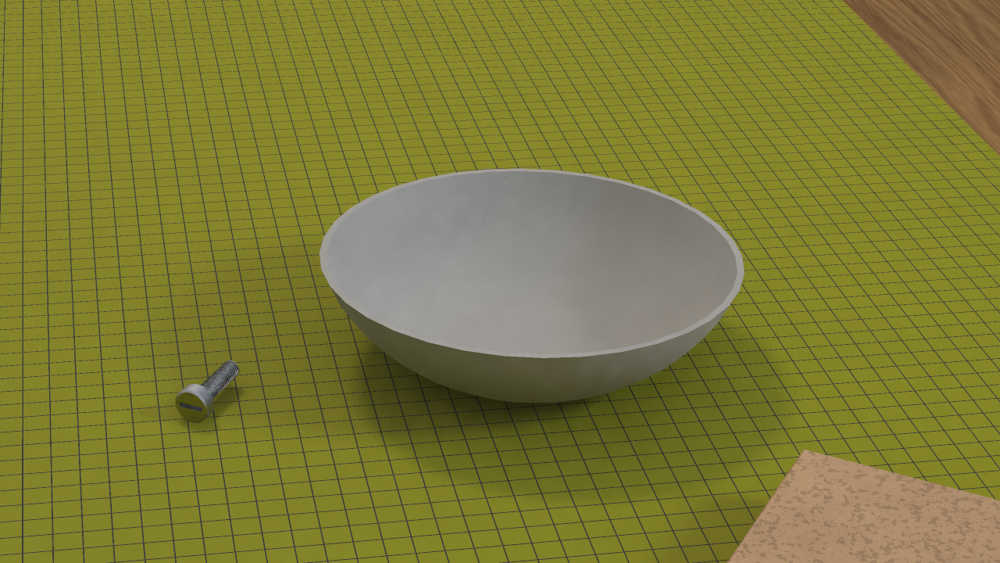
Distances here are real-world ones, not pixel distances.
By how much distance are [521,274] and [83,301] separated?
201mm

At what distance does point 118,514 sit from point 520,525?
154 mm

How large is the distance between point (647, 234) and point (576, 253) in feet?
0.11

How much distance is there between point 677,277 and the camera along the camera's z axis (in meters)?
0.95

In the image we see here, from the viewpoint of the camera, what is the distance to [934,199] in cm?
109.0

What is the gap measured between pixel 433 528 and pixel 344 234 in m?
0.18

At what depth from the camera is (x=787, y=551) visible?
752 millimetres

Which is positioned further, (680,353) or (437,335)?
(437,335)

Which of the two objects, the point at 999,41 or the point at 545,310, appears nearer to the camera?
the point at 545,310

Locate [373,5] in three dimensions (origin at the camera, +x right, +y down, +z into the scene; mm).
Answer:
(-79, -173, 1327)

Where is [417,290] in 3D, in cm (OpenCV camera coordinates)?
(-3.7, 0.4, 95.4)

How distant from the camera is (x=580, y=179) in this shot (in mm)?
985

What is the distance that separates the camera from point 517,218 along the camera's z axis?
986 mm

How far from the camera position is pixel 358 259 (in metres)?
0.94

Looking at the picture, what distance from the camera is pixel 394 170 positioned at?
110.2 cm

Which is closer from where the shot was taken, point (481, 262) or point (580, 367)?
point (580, 367)

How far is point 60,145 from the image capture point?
111.7cm
